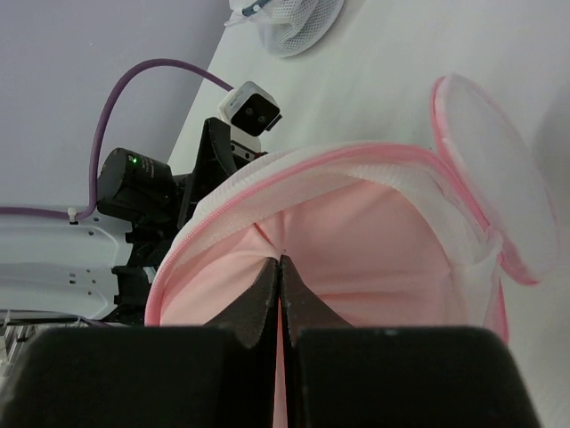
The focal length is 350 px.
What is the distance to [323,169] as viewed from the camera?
0.156 metres

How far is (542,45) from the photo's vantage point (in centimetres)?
33.6

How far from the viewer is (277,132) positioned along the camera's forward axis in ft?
1.843

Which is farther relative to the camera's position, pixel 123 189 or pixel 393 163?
pixel 123 189

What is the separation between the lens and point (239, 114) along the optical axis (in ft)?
1.130

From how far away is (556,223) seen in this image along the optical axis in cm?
29.6

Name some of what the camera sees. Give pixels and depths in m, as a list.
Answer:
- bra (374, 241): 0.158 m

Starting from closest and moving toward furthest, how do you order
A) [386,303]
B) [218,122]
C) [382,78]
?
[386,303] < [218,122] < [382,78]

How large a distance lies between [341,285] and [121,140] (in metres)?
0.739

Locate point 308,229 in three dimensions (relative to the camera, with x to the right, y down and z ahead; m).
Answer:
(0.011, 0.007, 0.157)

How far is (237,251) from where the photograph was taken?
0.161 m

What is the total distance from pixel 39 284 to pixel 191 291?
14.06 inches

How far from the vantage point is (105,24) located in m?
0.646

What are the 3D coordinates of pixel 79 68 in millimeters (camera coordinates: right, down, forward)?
(-384, -276, 651)

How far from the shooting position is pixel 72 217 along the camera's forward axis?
0.365 m

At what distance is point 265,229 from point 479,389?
0.130 meters

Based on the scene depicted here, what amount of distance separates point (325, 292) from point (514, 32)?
1.225 feet

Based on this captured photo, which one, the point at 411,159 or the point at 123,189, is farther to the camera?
the point at 123,189
